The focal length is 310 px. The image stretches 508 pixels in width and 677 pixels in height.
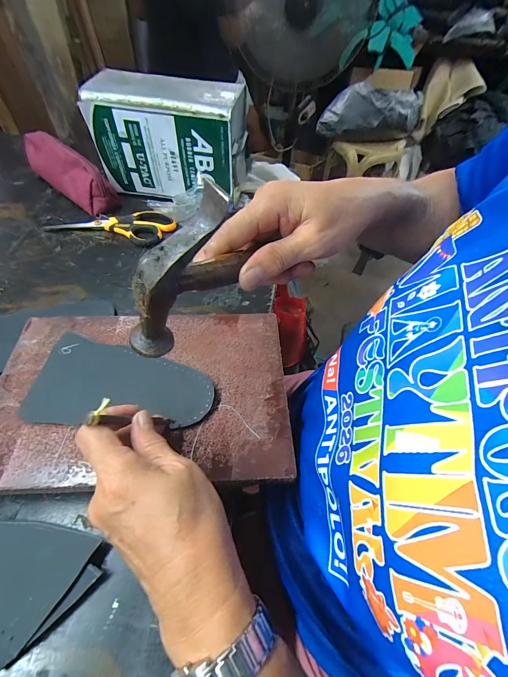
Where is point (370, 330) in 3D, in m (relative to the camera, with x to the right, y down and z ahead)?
(0.084, -0.006, 0.223)

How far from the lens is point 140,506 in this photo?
6.83 inches

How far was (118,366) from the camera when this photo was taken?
1.010 ft

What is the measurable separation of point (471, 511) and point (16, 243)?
628 millimetres

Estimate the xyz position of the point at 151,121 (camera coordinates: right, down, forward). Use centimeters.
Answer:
(-15.0, -31.8, 45.5)

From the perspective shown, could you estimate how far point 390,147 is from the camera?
1370 mm

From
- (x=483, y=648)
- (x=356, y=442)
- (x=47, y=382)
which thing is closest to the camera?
(x=483, y=648)

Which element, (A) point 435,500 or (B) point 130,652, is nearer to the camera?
(A) point 435,500

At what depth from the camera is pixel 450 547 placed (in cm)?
12.6

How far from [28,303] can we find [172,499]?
37.4 centimetres

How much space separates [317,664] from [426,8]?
1.999 meters

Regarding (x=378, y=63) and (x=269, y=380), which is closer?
(x=269, y=380)

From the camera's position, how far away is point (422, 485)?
0.467 feet

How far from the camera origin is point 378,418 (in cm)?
18.3

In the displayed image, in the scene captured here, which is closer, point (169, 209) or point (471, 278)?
point (471, 278)

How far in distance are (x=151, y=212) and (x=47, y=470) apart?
412mm

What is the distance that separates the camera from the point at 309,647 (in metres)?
0.309

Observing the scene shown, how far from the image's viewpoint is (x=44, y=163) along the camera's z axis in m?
0.561

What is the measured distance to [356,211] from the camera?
21.8cm

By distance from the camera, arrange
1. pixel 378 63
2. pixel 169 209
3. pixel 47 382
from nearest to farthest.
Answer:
pixel 47 382
pixel 169 209
pixel 378 63

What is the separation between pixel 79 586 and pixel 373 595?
0.212m

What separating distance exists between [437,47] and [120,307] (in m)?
1.739

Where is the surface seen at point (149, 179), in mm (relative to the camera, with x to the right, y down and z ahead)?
(-179, -273, 532)
